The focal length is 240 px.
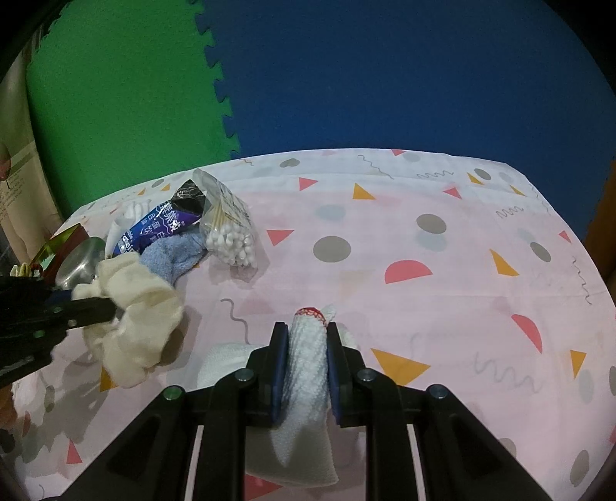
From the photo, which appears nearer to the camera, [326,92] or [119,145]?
[326,92]

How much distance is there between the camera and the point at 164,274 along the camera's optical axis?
163 mm

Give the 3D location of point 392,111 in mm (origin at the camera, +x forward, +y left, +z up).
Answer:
(305, -144, 251)

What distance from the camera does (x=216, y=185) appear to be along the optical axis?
19.7 centimetres

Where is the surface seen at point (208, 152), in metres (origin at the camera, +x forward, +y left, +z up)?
(0.403, 0.191, 0.226)

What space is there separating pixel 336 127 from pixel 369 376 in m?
0.380

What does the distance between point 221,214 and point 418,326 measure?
163 millimetres

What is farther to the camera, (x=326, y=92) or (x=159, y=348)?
(x=326, y=92)

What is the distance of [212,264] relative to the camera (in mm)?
202

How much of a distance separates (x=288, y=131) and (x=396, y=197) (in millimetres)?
234

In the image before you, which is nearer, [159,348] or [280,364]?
[280,364]

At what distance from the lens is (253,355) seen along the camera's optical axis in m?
0.095

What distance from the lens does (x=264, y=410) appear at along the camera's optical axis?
65 mm

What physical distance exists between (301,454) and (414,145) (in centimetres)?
43.0

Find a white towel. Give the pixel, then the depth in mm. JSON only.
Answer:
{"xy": [304, 370], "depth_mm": 88}

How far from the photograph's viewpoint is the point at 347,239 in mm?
202

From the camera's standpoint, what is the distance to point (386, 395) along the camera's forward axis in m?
0.067

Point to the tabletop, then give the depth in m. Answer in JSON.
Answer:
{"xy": [424, 308], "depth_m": 0.143}

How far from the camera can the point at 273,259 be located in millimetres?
197
